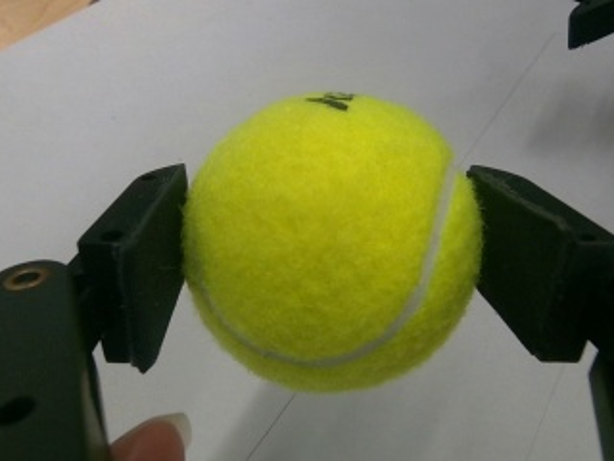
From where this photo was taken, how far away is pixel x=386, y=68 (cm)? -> 30.8
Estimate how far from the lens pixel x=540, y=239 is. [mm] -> 81
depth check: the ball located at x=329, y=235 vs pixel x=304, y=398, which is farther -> pixel x=304, y=398
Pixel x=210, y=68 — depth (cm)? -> 28.9
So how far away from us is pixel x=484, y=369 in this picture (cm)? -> 19.4
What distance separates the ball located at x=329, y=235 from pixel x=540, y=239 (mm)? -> 47
